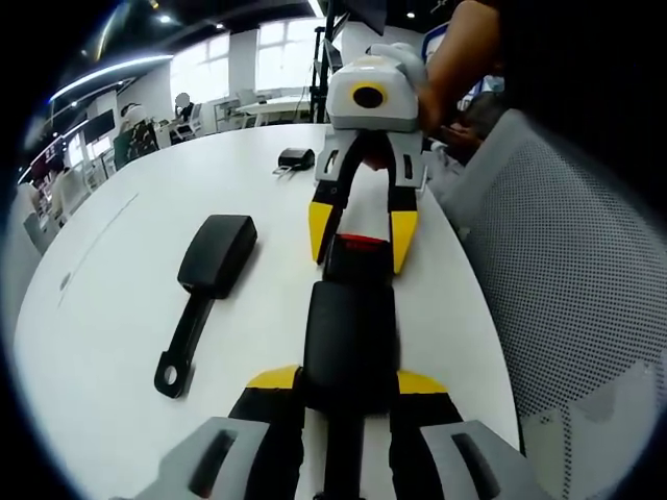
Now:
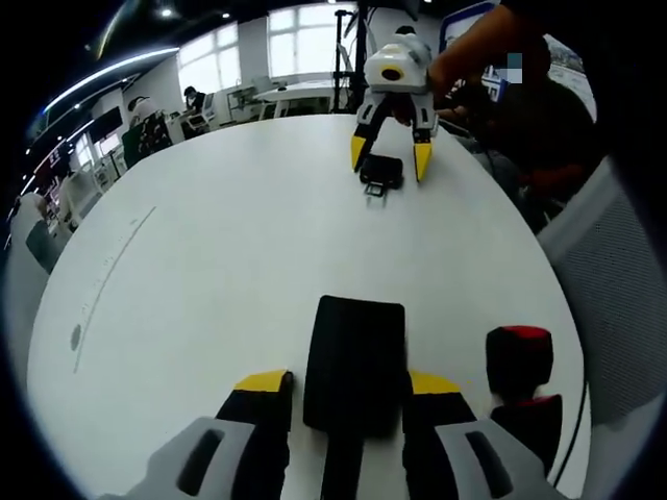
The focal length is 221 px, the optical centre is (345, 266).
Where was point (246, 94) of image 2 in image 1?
[232, 106]
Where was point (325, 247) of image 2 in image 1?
[237, 204]
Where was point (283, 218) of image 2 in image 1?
[219, 191]
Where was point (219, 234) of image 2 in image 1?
[177, 203]
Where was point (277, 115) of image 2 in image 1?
[258, 125]
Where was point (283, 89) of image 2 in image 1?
[264, 102]
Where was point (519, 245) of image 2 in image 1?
hidden
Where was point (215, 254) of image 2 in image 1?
[171, 213]
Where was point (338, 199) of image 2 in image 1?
[258, 178]
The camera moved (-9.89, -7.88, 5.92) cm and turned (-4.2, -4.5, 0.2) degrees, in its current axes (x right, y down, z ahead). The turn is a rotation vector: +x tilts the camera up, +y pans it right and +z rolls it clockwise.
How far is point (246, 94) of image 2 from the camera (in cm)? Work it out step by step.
In image 1: (232, 106)
Lens distortion: too large to triangulate
Depth ≈ 294.0 cm
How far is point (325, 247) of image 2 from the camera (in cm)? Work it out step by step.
In image 1: (237, 204)
Lens distortion: too large to triangulate
Depth ≈ 18.9 cm
